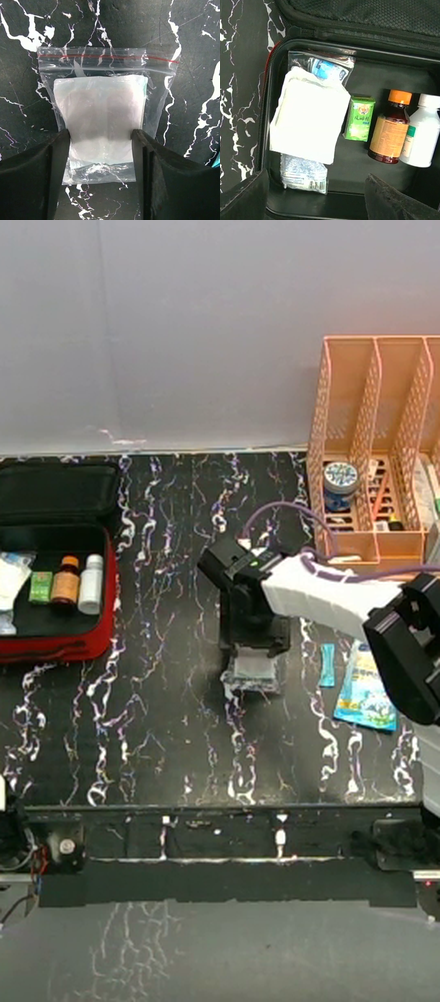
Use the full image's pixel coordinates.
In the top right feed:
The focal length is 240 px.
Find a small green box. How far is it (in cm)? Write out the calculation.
Pixel: (359, 117)
Edge pixels: (353, 140), (362, 95)
Size in pixels = √((362 - 353)² + (140 - 95)²) = 46 px
Actual size ≈ 6.4 cm
Distance = focal length · actual size / size in pixels = 240 · 6.4 / 46 = 33.4 cm
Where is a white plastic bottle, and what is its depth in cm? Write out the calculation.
Pixel: (423, 133)
Edge pixels: (414, 165), (432, 96)
Size in pixels = √((432 - 414)² + (165 - 96)²) = 71 px
Actual size ≈ 9.8 cm
Distance = focal length · actual size / size in pixels = 240 · 9.8 / 71 = 33.1 cm
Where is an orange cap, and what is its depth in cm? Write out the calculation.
Pixel: (400, 97)
Edge pixels: (389, 94), (410, 99)
Size in pixels = √((410 - 389)² + (99 - 94)²) = 22 px
Actual size ≈ 2.8 cm
Distance = focal length · actual size / size in pixels = 240 · 2.8 / 22 = 30.5 cm
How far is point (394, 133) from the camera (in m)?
0.320
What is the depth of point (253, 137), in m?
0.362
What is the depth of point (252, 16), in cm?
31.5
